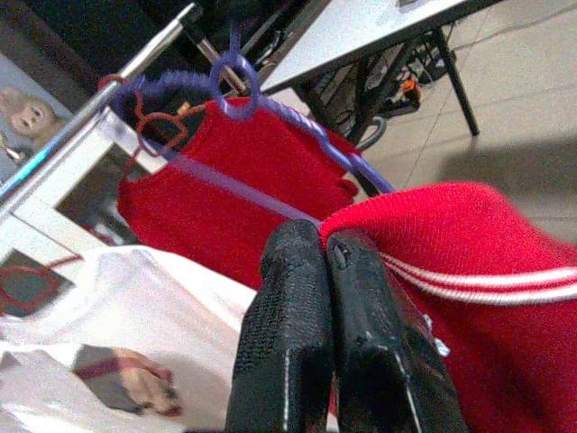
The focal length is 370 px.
the surface at [515, 386] / the surface at [213, 310] distance: 46.2 cm.
lens-to-surface at [317, 289] distance: 6.7 cm.
depth reading for the surface at [469, 263]: 9.0 cm.
